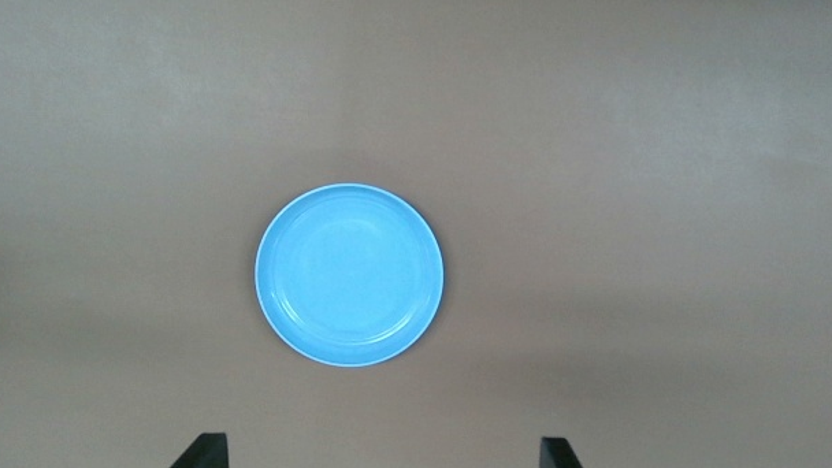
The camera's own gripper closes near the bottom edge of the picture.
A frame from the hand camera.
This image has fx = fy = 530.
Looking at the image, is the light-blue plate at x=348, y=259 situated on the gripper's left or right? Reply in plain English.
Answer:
To bring the tool in line with the light-blue plate at x=348, y=259, nudge it left.
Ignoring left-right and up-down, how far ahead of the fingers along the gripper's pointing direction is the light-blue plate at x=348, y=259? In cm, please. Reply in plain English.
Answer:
The gripper's remaining advance to be level with the light-blue plate at x=348, y=259 is 41.8 cm.
